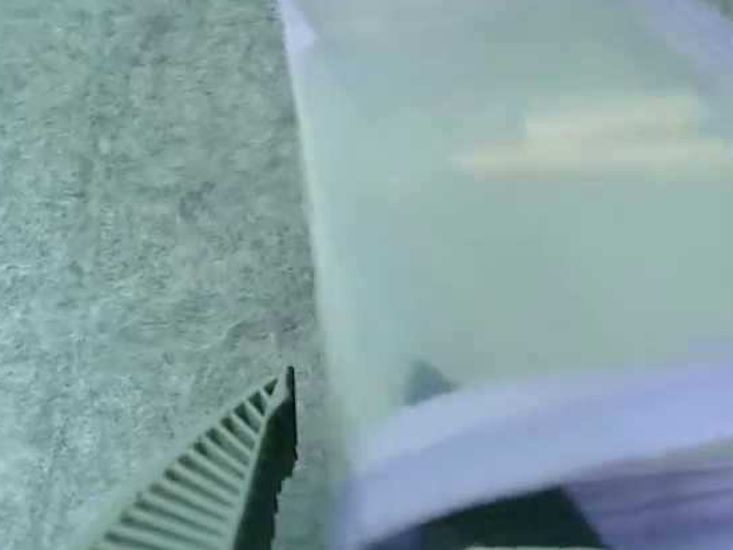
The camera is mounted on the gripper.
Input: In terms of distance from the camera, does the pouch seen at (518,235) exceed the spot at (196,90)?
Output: no
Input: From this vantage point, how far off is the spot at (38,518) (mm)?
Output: around 230 millimeters
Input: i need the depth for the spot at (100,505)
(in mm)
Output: around 233 millimeters
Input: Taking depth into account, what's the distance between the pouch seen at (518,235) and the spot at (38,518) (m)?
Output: around 0.210 meters
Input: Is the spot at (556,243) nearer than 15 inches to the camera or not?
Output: yes
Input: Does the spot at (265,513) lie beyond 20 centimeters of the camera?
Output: no
